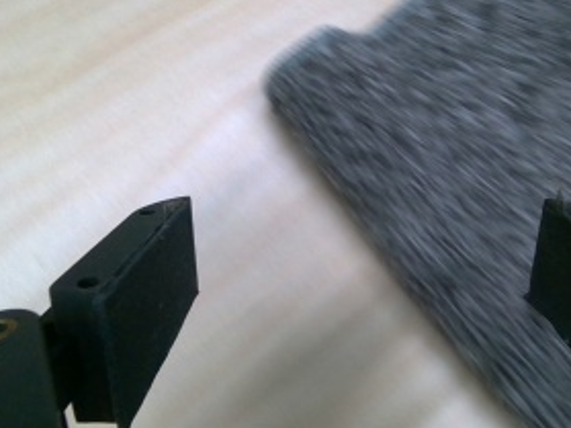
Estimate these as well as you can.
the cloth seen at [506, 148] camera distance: 15.2 cm
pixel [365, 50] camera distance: 15.9 cm
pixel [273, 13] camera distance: 17.2 cm
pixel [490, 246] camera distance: 14.1 cm
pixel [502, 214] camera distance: 14.5 cm
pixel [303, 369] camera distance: 13.1 cm
